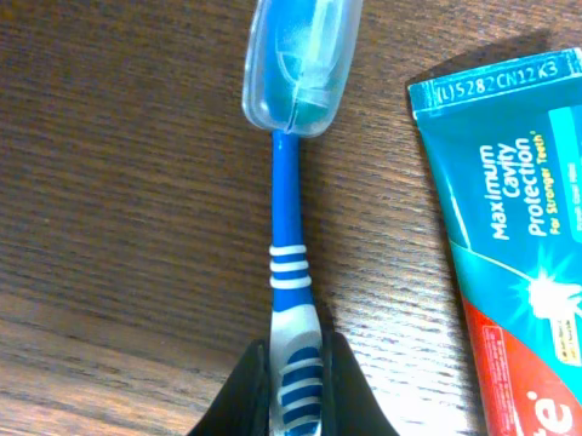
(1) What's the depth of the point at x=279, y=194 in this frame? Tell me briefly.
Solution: The z-distance from the camera to the point at x=279, y=194 is 8.8 cm.
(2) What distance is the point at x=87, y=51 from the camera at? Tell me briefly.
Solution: The z-distance from the camera to the point at x=87, y=51 is 8.7 cm.
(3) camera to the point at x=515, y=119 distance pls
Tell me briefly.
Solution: The point at x=515, y=119 is at a depth of 8.0 cm.
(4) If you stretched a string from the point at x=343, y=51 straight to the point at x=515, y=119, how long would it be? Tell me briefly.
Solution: The real-world distance between the point at x=343, y=51 and the point at x=515, y=119 is approximately 3.8 cm.
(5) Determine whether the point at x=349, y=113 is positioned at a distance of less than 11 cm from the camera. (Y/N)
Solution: Y
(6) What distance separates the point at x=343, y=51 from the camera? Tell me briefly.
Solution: The point at x=343, y=51 lies at roughly 8.3 cm from the camera.
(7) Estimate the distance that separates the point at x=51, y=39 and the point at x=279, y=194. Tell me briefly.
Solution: The point at x=51, y=39 and the point at x=279, y=194 are 6.2 cm apart.
